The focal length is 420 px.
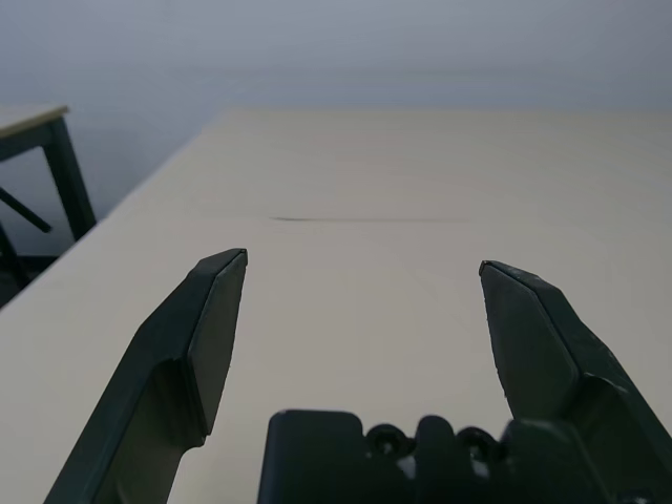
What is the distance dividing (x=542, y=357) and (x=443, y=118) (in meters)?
0.782

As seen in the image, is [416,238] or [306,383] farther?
[416,238]

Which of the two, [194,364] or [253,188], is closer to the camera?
[194,364]

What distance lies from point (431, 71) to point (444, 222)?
533 millimetres

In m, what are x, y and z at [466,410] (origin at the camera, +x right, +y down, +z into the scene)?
(0.073, 0.087, 0.228)

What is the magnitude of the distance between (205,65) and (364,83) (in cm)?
39.5

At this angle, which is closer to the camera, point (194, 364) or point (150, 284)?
point (194, 364)

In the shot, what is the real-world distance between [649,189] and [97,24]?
3.924ft

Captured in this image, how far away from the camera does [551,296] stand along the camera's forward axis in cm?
9.3

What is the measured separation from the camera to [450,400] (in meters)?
0.234

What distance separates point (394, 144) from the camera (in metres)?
0.665

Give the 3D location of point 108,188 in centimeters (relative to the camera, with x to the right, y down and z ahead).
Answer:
(-71.6, -20.5, 130.8)

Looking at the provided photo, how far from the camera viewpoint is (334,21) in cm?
83.4

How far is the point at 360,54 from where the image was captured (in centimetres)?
85.0

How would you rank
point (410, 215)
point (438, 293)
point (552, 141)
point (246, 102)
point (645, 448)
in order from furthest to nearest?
point (246, 102), point (552, 141), point (410, 215), point (438, 293), point (645, 448)

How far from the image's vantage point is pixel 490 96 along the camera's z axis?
0.827 metres

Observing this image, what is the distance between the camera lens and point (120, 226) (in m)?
0.449

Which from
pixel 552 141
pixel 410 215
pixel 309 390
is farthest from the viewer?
pixel 552 141

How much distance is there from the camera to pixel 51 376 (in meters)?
0.258

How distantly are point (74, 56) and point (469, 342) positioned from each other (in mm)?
1254

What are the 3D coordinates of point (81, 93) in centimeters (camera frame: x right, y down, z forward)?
(-69.9, -43.9, 113.7)

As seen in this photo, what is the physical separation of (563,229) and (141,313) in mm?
383

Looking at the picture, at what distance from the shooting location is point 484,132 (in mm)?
698
